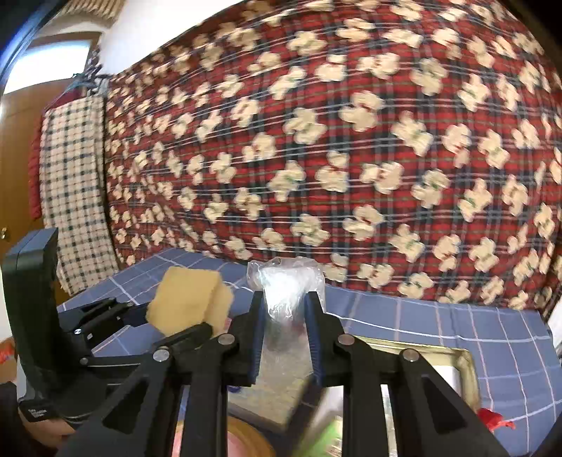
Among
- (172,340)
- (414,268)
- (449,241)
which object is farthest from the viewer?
(414,268)

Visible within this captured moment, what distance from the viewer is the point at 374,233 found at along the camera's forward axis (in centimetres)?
38.9

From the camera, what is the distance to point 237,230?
51.4 cm

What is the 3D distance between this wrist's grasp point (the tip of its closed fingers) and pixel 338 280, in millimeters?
366

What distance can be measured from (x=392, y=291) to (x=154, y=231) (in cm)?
82.3

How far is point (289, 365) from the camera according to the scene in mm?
105

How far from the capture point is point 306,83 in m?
0.323

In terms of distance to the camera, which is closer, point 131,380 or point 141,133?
point 131,380

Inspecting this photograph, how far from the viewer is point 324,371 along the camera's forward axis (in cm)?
6.4

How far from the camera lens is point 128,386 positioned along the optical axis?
44 mm

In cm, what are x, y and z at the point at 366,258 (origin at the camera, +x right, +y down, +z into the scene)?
(17.0, 3.3, 41.8)

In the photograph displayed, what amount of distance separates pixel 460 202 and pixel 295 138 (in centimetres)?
33.6

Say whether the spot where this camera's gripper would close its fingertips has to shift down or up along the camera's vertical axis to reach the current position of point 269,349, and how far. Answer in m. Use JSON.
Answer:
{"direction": "down", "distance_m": 0.022}

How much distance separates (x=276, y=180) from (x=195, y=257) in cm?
36.5

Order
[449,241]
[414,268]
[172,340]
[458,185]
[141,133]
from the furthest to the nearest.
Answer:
[141,133] > [414,268] > [449,241] > [458,185] > [172,340]

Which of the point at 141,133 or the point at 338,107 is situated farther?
the point at 141,133

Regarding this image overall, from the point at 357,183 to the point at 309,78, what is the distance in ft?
0.731

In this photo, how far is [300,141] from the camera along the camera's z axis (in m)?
0.368

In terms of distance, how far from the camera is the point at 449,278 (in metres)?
0.350

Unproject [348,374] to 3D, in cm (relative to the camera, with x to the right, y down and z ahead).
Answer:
(2.3, 4.6, 6.2)

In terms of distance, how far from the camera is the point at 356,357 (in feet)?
0.216

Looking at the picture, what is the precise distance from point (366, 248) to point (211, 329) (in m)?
0.345

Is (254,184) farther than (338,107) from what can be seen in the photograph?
Yes

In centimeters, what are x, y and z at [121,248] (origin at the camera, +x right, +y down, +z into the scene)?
(-78.8, 2.8, 83.1)

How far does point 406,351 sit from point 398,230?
354mm

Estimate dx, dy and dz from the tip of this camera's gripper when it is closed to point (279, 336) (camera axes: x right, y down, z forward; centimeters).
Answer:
(-0.3, 1.3, -2.3)

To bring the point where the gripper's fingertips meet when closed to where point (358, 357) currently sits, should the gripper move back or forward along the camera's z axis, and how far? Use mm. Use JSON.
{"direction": "back", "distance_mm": 64}
